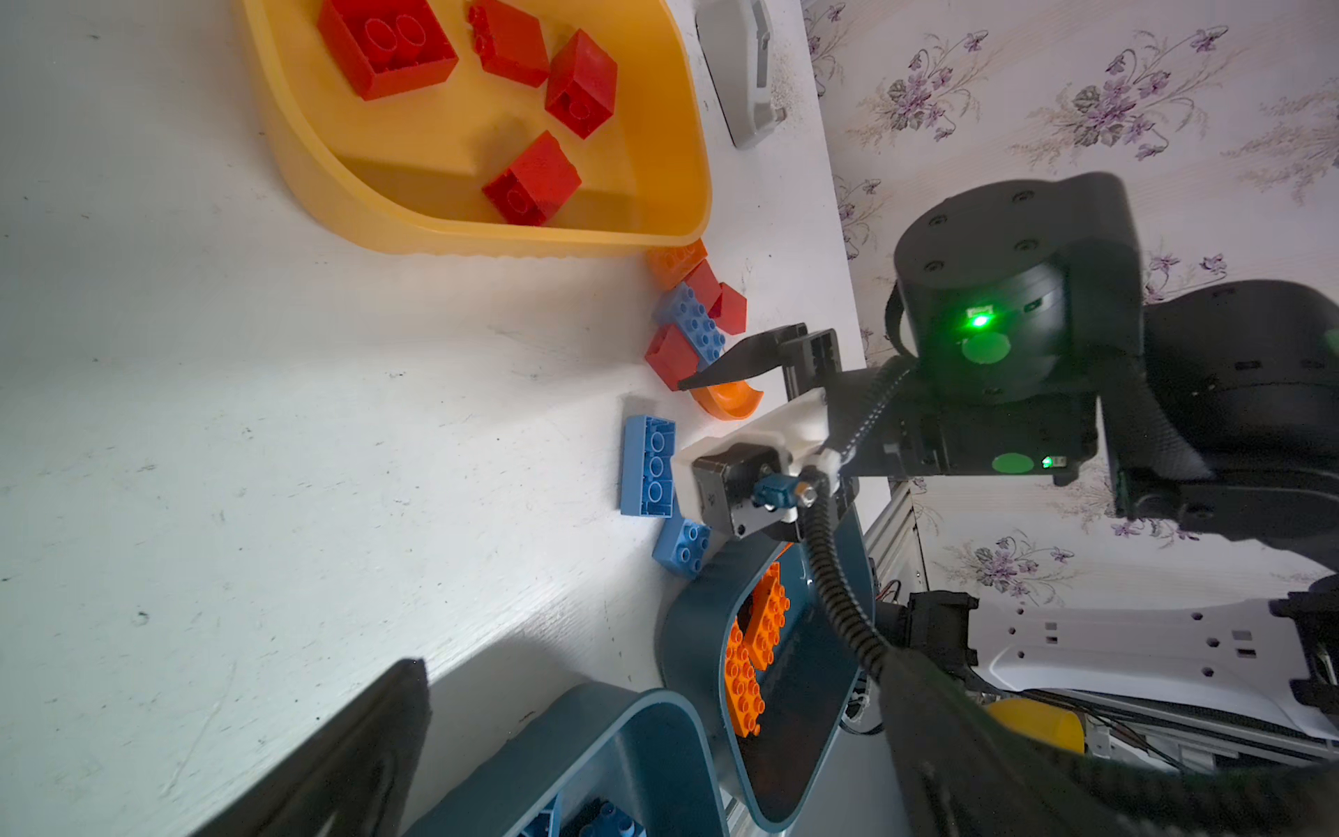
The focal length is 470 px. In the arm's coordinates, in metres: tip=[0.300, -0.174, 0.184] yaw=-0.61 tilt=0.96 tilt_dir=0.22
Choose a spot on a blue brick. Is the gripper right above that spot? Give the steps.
Blue brick: at (648, 434)
Where the gripper would land: (389, 586)
Offset right in the image ≈ 0.150 m
Offset up in the image ≈ 0.079 m
Image right, in the arm's axes = (cos(yaw), sin(yaw)) = (cos(-0.61), sin(-0.61)) = (0.820, -0.573)
Image up, in the arm's axes = (-sin(yaw), cos(yaw)) = (0.573, 0.820)
Move = offset right * image right + offset up * image up = 0.150 * (0.820, -0.573) + 0.079 * (0.573, 0.820) = (0.168, -0.021) m
Target = tip + move = (0.300, -0.174) + (0.168, -0.021) = (0.468, -0.195) m
Distance to move = sqrt(0.168^2 + (-0.021)^2) = 0.169 m
Lined up (within 0.02 m)? 0.169 >= 0.02, so no
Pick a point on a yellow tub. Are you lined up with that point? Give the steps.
Yellow tub: at (388, 164)
Where the gripper would land: (389, 586)
Offset right in the image ≈ -0.021 m
Offset up in the image ≈ 0.188 m
Image right, in the arm's axes = (cos(yaw), sin(yaw)) = (cos(-0.61), sin(-0.61)) = (0.820, -0.573)
Image up, in the arm's axes = (-sin(yaw), cos(yaw)) = (0.573, 0.820)
Move = offset right * image right + offset up * image up = -0.021 * (0.820, -0.573) + 0.188 * (0.573, 0.820) = (0.091, 0.166) m
Target = tip + move = (0.300, -0.174) + (0.091, 0.166) = (0.391, -0.008) m
Distance to move = sqrt(0.091^2 + 0.166^2) = 0.189 m
Lined up (within 0.02 m)? 0.189 >= 0.02, so no
